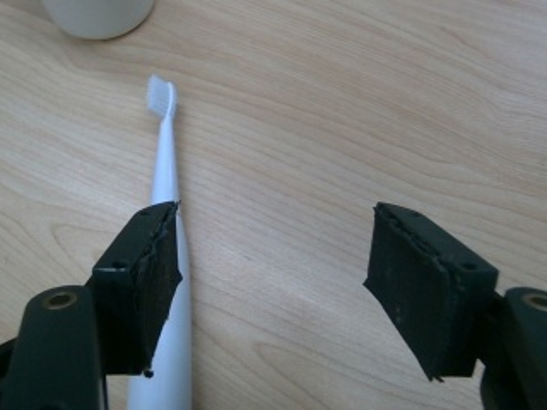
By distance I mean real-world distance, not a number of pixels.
**From the spot at pixel x=190, y=87, how far is the spot at pixel x=70, y=181?**
0.09 metres

**how far away is the spot at pixel x=429, y=50 from the spot at pixel x=337, y=323**
0.18 metres

**Say whether the spot at pixel x=105, y=197 sits closer to the lens than the spot at pixel x=64, y=359 does. Write 1 for yes and 0 for no.**
0

**Who's closer to the camera, the spot at pixel x=337, y=323 or the spot at pixel x=170, y=93?**
the spot at pixel x=337, y=323

**In terms of depth, which comes first from the camera: the spot at pixel x=70, y=181 or the spot at pixel x=429, y=50?**
the spot at pixel x=70, y=181

**How far is the spot at pixel x=64, y=359 away from the spot at pixel x=105, y=197?**
0.15 metres

